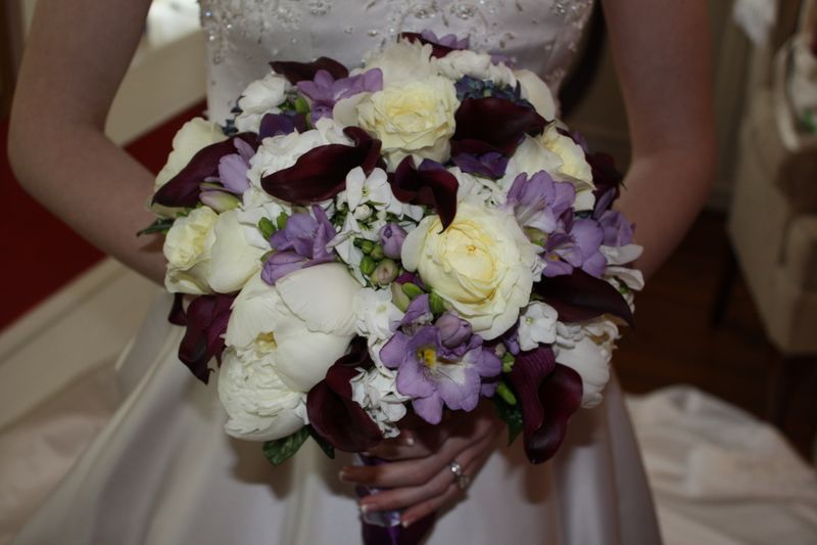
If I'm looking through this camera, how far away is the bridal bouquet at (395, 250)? 88.0 centimeters.
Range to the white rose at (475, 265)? 85.8 centimeters.
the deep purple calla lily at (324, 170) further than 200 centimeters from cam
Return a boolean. False
